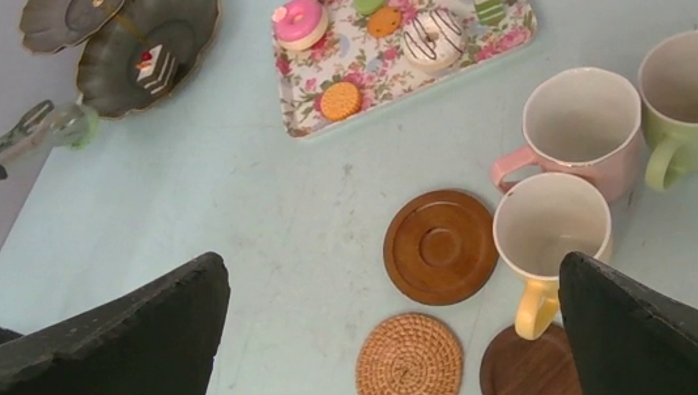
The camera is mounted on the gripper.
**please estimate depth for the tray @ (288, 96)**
0.678 meters

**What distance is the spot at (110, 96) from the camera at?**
0.808 meters

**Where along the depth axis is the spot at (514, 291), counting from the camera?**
0.478 meters

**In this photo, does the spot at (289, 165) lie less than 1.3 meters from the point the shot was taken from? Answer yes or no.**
yes

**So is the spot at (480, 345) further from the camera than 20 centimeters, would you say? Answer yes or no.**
yes

